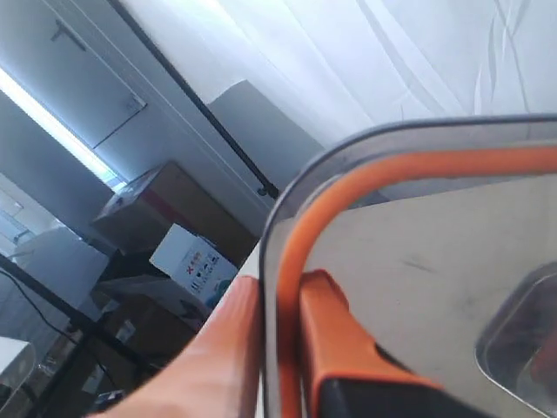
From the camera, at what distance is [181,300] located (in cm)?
189.4

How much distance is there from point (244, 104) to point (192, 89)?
13.1 cm

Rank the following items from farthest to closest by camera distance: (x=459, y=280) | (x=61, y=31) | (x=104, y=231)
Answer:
(x=104, y=231), (x=61, y=31), (x=459, y=280)

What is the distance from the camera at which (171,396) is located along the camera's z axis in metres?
0.07

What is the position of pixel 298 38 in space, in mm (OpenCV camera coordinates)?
(37, -266, 754)

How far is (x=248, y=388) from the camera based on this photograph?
0.09 m

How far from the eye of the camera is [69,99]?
2.13 m

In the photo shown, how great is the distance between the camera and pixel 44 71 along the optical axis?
2.03 m

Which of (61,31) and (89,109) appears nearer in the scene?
(61,31)

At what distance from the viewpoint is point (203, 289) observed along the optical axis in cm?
183.0

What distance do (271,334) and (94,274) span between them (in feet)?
7.25

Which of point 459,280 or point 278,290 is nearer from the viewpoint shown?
point 278,290

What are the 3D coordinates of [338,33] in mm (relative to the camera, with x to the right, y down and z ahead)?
(100, -258, 708)

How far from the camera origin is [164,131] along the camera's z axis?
1.95m

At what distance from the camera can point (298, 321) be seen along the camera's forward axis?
10.5 centimetres

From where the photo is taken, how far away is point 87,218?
3.13 meters

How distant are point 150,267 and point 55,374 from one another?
589 mm

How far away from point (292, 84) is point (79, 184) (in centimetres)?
229.6

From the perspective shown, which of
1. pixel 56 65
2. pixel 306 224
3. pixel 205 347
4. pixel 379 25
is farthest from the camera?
pixel 56 65

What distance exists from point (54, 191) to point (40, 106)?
2.835 ft

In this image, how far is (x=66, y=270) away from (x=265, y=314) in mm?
2172

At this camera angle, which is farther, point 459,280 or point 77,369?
point 77,369

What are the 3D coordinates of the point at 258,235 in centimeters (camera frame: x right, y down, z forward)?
(-10.2, 23.8, 227.0)
